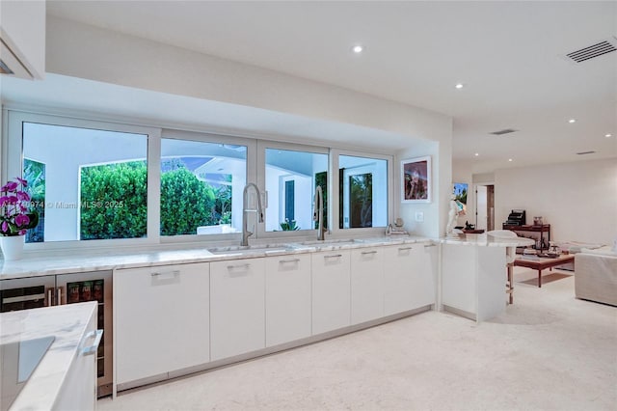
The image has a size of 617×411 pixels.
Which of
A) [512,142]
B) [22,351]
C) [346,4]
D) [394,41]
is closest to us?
[22,351]

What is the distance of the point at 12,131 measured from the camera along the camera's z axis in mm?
2227

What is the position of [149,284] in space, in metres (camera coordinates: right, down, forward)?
(-1.06, 0.53, 2.12)

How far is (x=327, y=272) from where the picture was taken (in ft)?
9.51

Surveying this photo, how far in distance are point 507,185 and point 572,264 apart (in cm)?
370

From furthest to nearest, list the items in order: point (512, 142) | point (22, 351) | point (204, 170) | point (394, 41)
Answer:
1. point (512, 142)
2. point (204, 170)
3. point (394, 41)
4. point (22, 351)

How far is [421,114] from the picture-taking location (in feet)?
11.9

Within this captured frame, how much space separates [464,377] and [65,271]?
2.73 meters

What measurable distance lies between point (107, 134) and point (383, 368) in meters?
2.85

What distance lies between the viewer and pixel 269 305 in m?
2.58

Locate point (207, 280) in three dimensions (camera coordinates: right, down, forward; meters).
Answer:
(-0.74, 0.55, 2.31)

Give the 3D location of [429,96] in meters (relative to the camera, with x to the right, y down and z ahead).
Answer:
(1.25, -1.12, 3.27)

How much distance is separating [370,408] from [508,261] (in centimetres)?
286

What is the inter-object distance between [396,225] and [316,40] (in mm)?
2644

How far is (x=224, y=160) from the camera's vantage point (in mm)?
3115

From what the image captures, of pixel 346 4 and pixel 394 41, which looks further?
pixel 394 41

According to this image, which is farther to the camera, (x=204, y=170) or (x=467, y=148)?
(x=467, y=148)

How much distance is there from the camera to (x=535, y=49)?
232 centimetres

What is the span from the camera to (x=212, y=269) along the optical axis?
2.33 meters

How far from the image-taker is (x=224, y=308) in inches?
93.9

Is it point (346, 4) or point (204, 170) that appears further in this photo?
point (204, 170)

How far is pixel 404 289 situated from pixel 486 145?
3858 mm

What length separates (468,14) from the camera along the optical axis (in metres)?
1.90
